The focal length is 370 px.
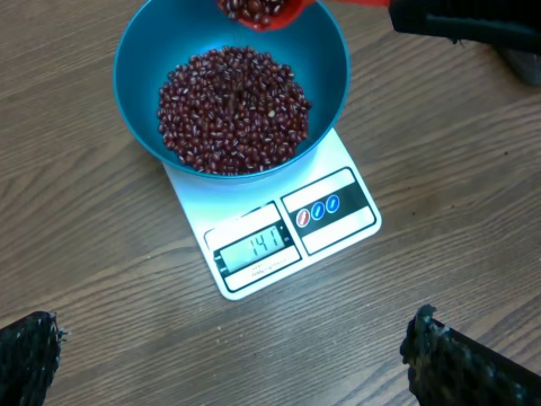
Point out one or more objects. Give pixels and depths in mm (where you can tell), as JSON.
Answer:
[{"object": "red scoop", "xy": [263, 11]}, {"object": "white scale", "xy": [327, 214], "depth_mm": 321}, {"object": "blue bowl", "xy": [136, 56], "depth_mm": 273}]

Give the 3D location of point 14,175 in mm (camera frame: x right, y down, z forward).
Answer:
(-249, -27, 332)

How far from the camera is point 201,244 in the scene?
0.308 meters

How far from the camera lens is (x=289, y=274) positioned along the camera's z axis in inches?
12.75

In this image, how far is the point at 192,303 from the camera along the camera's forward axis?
31.3 cm

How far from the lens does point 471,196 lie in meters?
0.352

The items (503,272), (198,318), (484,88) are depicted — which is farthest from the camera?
(484,88)

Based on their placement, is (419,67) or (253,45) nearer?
(253,45)

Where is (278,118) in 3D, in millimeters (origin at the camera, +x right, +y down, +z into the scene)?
(6, -69, 303)

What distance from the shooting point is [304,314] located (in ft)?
1.041

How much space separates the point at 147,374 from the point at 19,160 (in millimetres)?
237

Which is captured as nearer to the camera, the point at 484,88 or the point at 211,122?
the point at 211,122

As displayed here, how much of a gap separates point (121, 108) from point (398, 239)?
10.04 inches

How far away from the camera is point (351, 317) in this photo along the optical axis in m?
0.319

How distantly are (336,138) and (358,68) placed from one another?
0.313 ft

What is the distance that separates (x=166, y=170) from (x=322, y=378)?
22.2 cm

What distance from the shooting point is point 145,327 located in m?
0.306

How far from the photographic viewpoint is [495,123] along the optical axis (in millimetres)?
372
